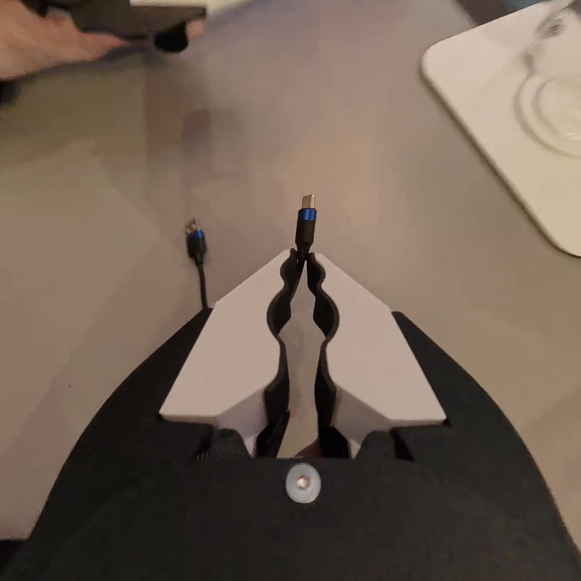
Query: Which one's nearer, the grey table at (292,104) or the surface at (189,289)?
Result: The surface at (189,289).
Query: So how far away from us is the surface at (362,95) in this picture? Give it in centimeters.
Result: About 24.4 centimeters.
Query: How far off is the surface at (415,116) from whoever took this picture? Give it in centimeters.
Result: About 24.0 centimeters.
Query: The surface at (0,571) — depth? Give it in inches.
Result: About 6.5 inches.
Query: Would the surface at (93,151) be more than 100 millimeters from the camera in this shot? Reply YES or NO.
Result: YES.
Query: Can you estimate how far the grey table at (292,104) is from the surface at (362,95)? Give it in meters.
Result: About 0.061 meters.
